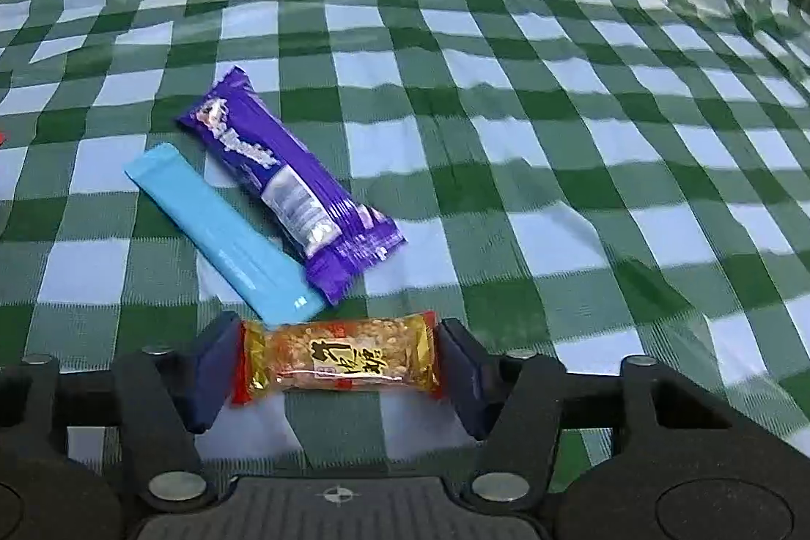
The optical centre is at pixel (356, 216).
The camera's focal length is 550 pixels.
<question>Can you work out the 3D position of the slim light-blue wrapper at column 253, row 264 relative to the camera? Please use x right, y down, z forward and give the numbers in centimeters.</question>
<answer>(-2.9, 2.2, 18.1)</answer>
